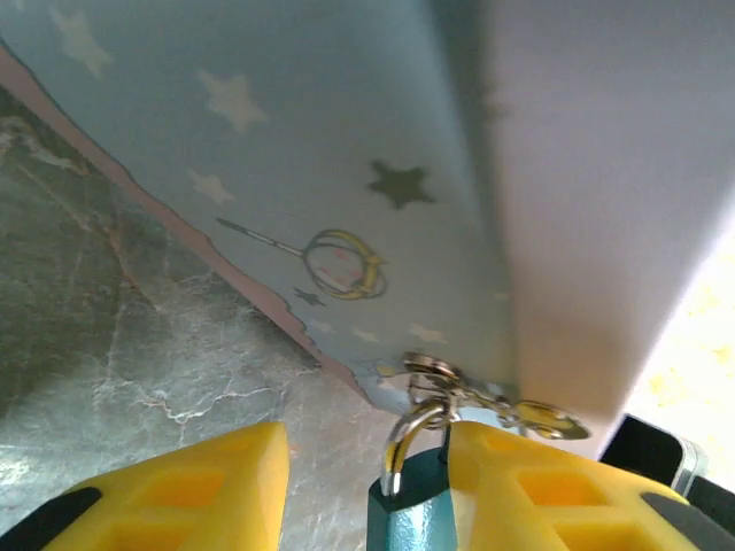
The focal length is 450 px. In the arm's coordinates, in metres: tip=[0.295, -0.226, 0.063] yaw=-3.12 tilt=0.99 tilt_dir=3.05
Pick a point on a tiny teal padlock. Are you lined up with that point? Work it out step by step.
Tiny teal padlock: at (409, 499)
Spot straight below the gripper: (206, 356)
Error right in the image: about 0.001 m
Error up in the image: about -0.012 m
Image right, in the arm's axes = (cos(yaw), sin(yaw)) = (cos(-3.12), sin(-3.12)) = (-1.000, -0.022)
Image up, in the arm's axes = (-sin(yaw), cos(yaw)) = (0.022, -1.000)
Move = error right * image right + error up * image up = 0.001 * (-1.000, -0.022) + (-0.012) * (0.022, -1.000) = (-0.001, 0.012) m
Target = tip + move = (0.295, -0.226) + (-0.001, 0.012) = (0.294, -0.214) m
Distance to move = sqrt((-0.001)^2 + 0.012^2) = 0.012 m
Lined up (within 0.02 m)? 0.012 < 0.02, so yes
